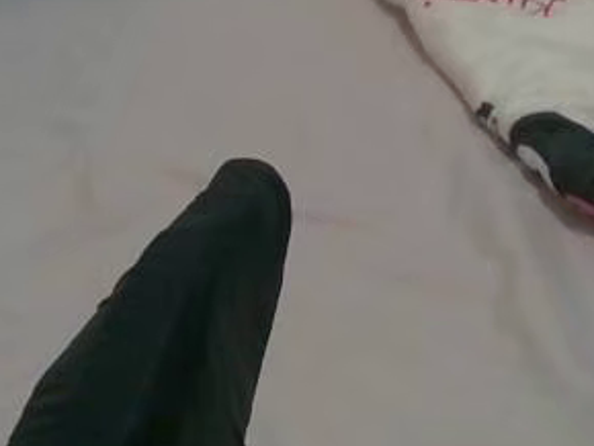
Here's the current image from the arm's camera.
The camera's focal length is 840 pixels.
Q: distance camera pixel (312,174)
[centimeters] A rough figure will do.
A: Approximately 71 centimeters
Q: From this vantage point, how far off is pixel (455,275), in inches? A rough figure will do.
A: Approximately 24 inches
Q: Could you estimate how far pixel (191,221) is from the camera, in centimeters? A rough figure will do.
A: Approximately 9 centimeters
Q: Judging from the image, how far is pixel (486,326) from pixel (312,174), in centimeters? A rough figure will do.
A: Approximately 21 centimeters
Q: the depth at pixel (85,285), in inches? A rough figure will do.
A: Approximately 25 inches
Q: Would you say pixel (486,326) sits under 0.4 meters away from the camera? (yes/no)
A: No
